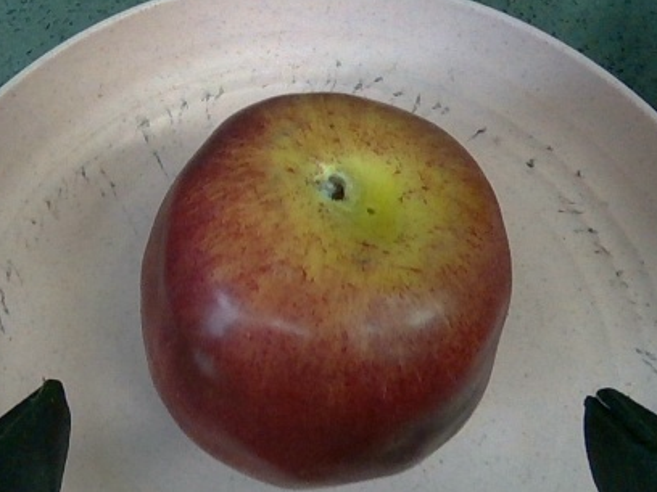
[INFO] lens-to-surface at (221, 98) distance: 0.200 m.
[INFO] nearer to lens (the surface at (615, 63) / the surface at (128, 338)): The surface at (128, 338).
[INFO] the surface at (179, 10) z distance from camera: 0.188 m.
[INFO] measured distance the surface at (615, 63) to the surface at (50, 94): 0.188 m.
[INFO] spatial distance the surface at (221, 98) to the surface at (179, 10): 0.028 m.
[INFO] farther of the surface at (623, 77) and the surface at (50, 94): The surface at (623, 77).
